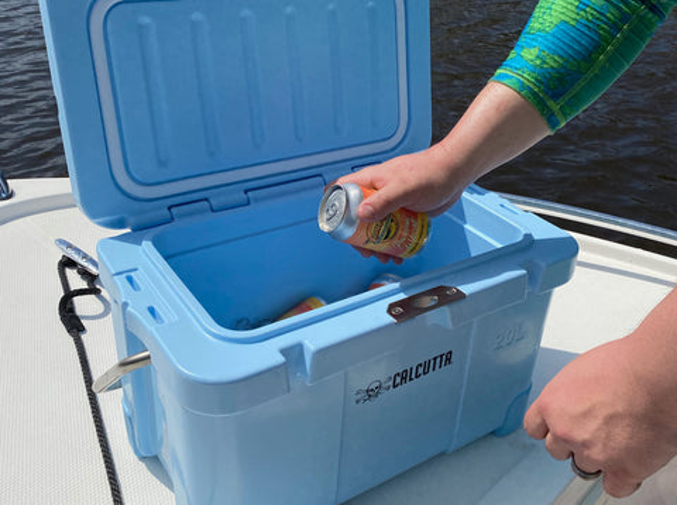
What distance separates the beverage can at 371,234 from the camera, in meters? The beverage can at 371,234 sits about 1.052 meters away.
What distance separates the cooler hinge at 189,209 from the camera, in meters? The cooler hinge at 189,209 sits about 1.137 meters away.
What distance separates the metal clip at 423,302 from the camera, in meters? The metal clip at 423,302 sits about 0.984 meters away.
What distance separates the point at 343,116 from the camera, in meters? The point at 343,116 sits about 1.233 meters away.
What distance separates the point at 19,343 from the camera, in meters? The point at 19,343 sits about 1.323 meters away.
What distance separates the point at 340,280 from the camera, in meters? The point at 340,280 sits about 1.305 meters away.
